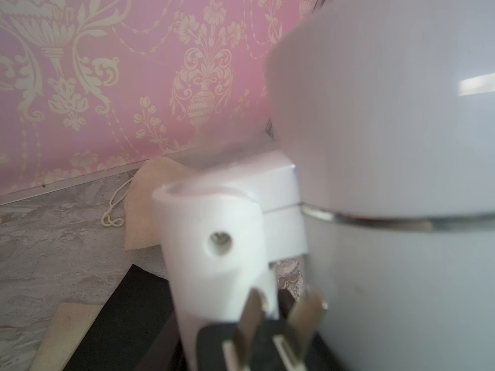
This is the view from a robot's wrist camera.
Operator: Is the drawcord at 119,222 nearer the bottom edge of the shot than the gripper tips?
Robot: no
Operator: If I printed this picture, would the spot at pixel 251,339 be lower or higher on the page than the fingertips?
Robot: lower
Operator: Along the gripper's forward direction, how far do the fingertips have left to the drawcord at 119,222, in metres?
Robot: about 0.263 metres
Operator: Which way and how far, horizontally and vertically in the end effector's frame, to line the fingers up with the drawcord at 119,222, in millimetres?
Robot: left: 226 millimetres and down: 157 millimetres
